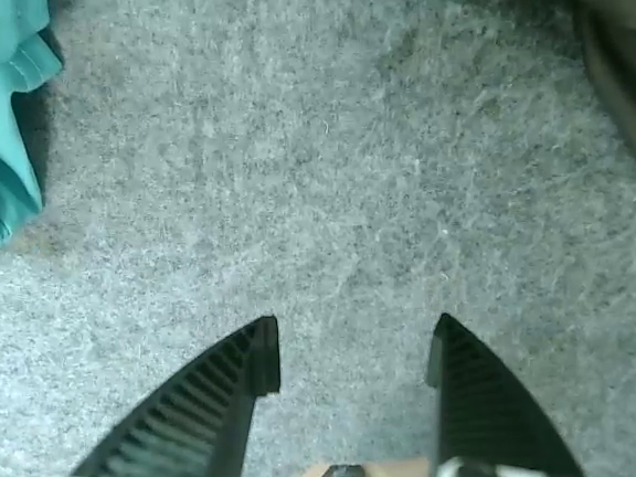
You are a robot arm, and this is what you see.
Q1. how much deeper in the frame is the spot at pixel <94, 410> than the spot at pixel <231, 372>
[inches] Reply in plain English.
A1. The spot at pixel <94, 410> sits 5.2 in further back.

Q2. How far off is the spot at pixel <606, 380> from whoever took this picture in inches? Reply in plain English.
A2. I'd estimate 9.5 in.

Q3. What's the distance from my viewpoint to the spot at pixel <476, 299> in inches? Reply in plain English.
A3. Looks like 8.9 in.

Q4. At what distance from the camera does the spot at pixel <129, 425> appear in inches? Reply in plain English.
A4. About 3.5 in.

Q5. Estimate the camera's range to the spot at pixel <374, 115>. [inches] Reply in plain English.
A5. That's 7.9 in.

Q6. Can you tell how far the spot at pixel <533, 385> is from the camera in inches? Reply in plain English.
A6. 9.5 in from the camera.

